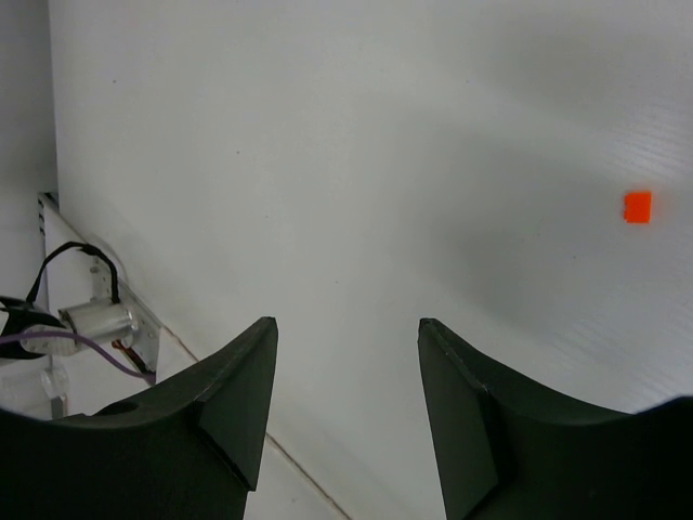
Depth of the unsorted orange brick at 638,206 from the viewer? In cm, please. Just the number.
22.0
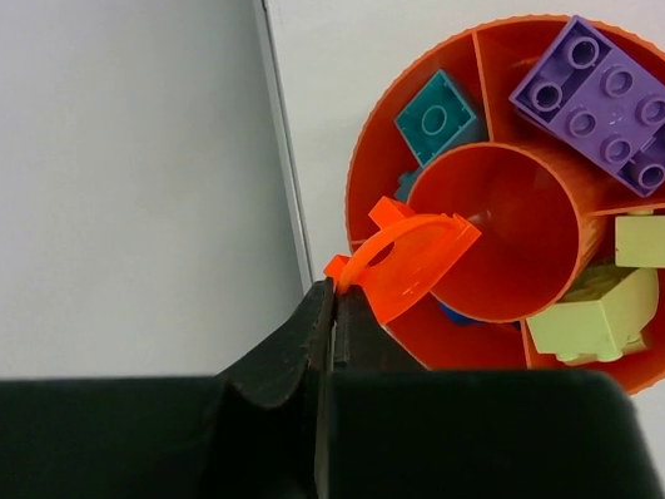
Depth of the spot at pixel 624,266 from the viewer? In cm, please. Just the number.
18.5
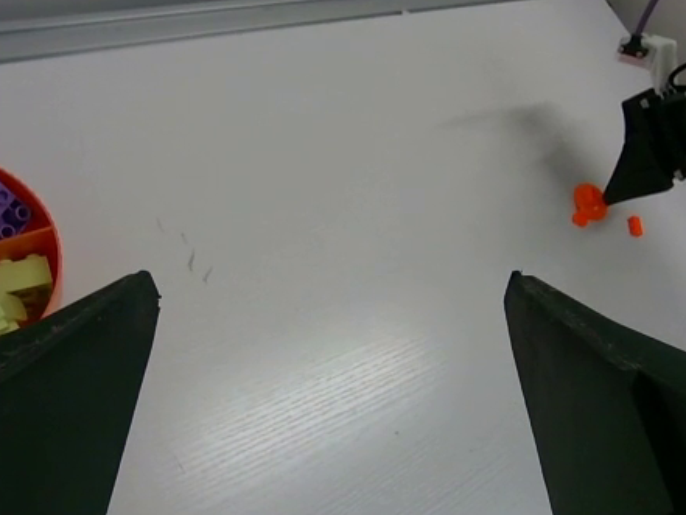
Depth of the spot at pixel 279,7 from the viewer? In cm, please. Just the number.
65.7
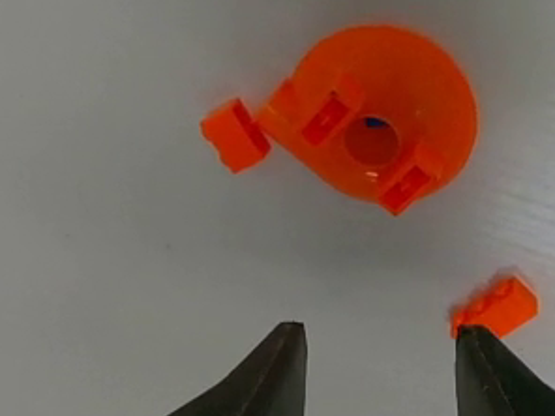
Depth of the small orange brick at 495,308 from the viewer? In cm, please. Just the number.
19.4
